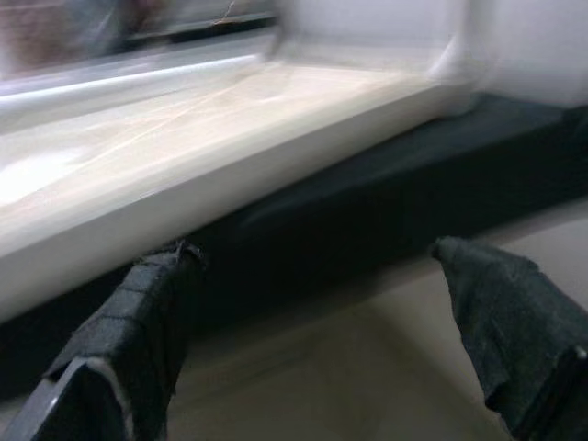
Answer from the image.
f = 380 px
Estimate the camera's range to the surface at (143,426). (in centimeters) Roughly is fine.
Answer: 7 cm
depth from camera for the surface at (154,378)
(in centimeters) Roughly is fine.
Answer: 7 cm
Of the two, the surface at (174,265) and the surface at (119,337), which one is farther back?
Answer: The surface at (174,265)
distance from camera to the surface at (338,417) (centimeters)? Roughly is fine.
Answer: 82 cm
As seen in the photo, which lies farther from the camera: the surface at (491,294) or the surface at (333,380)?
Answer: The surface at (333,380)
